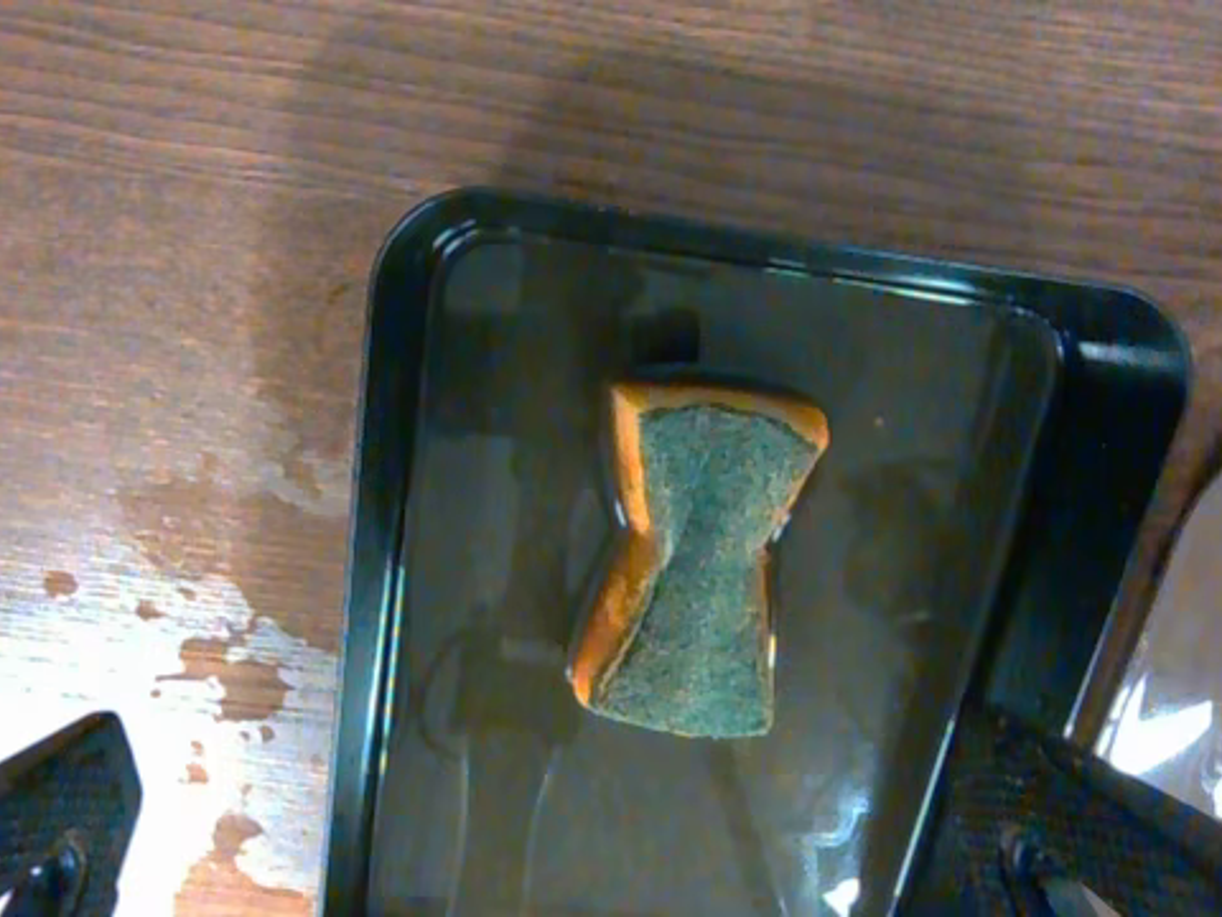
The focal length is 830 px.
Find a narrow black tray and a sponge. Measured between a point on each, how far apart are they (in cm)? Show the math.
Narrow black tray: at (996, 380), depth ≈ 22.6 cm
Sponge: at (719, 447), depth ≈ 20.5 cm
Gap across the image ≈ 8.3 cm
Depth gap = 22.6 - 20.5 = 2.1 cm
Total distance = sqrt(gap across the image^2 + depth gap^2) = sqrt(8.3^2 + 2.1^2) = 8.6 cm
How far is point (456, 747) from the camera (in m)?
0.260
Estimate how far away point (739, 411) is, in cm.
20.4
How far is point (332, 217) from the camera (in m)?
0.222
